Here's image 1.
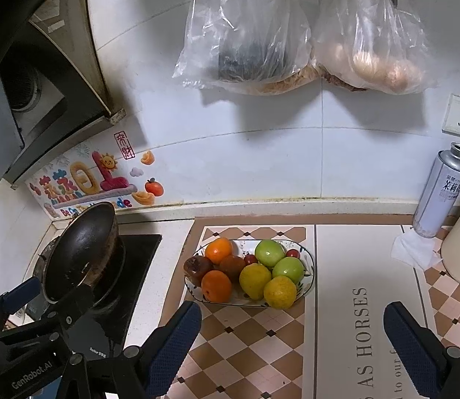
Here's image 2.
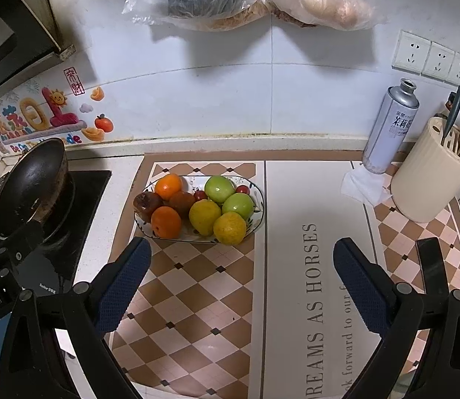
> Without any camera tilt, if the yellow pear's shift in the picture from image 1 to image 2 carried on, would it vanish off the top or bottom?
top
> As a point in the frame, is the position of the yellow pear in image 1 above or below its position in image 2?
below
